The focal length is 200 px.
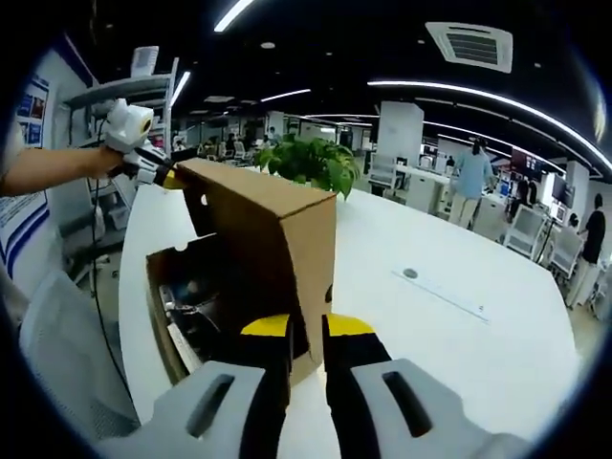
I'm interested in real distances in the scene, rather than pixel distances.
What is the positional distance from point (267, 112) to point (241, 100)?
946mm

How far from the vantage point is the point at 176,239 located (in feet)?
1.666

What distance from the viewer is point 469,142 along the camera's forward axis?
4.187 metres

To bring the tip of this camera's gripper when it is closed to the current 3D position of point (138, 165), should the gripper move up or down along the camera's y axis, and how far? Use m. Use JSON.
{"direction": "up", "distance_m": 0.148}

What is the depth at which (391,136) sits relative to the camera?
15.785ft

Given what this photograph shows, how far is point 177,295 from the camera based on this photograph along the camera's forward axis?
0.908 ft

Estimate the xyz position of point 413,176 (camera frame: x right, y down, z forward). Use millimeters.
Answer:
(1627, -759, 2712)

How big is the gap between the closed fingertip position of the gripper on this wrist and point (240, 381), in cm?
8.6

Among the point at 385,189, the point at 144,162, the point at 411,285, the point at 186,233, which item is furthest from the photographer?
the point at 385,189

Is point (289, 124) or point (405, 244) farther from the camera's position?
point (289, 124)

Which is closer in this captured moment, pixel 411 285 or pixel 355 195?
pixel 411 285

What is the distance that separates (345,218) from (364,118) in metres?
5.743

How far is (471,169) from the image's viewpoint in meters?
1.765

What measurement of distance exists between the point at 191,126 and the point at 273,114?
2.652m

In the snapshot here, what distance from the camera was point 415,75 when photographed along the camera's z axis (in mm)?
2620

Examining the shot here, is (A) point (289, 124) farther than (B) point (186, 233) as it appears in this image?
Yes

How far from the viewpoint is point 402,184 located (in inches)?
124.69

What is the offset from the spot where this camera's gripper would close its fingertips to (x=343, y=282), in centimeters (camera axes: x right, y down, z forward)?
(6.6, 6.3, 27.9)

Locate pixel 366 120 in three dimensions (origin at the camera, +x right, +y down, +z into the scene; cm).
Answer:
(178.4, -314.4, 526.2)

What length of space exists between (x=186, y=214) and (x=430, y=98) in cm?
542.5

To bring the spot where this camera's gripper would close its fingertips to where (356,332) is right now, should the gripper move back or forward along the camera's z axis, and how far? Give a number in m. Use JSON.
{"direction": "back", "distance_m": 0.046}

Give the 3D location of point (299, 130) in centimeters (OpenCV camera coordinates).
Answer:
(-22.0, -292.1, 568.0)

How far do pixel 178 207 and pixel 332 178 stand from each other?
2.170 ft

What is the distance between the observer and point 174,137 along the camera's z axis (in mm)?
4599

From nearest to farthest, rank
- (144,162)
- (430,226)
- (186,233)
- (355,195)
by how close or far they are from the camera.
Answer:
1. (144,162)
2. (186,233)
3. (430,226)
4. (355,195)

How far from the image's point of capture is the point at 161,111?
2.409 metres

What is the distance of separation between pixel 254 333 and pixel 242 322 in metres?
0.193
